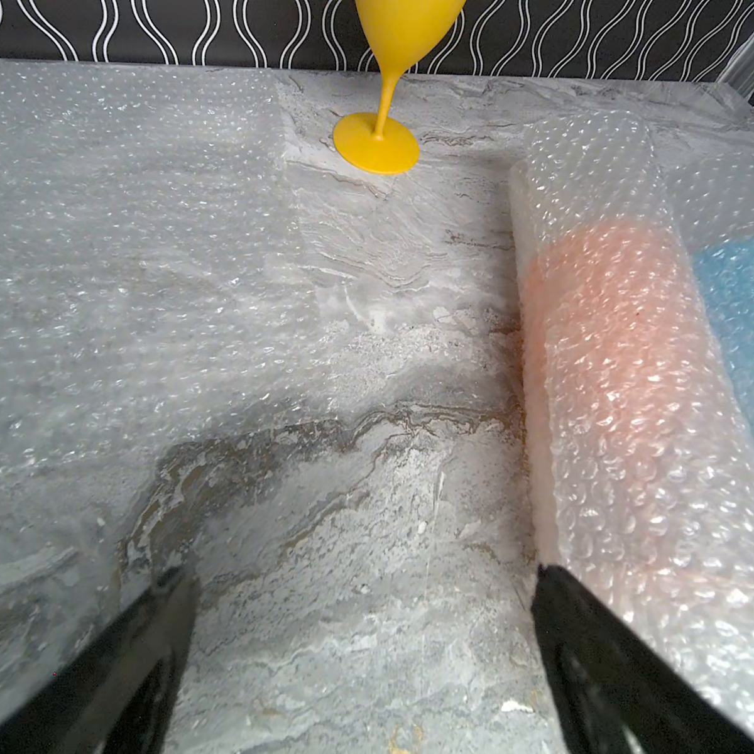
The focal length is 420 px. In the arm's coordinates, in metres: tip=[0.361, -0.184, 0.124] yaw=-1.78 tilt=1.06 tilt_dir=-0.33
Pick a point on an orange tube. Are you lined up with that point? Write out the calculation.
Orange tube: pixel (624, 391)
Going straight down, the gripper lands at: (319, 629)
Gap right in the picture ≈ 0.131 m
Gap up in the picture ≈ 0.087 m
Picture right, in the arm's axes = (cos(yaw), sin(yaw)) = (cos(-1.78), sin(-1.78)) = (-0.208, -0.978)
Picture up, in the arm's axes = (-sin(yaw), cos(yaw)) = (0.978, -0.208)
Move = gap right * picture right + gap up * picture up = 0.131 * (-0.208, -0.978) + 0.087 * (0.978, -0.208) = (0.058, -0.146) m
Goal = tip + move = (0.361, -0.184) + (0.058, -0.146) = (0.419, -0.330) m
Length of the move = sqrt(0.058^2 + (-0.146)^2) = 0.157 m
Lined up (within 0.02 m)? 0.157 >= 0.02, so no
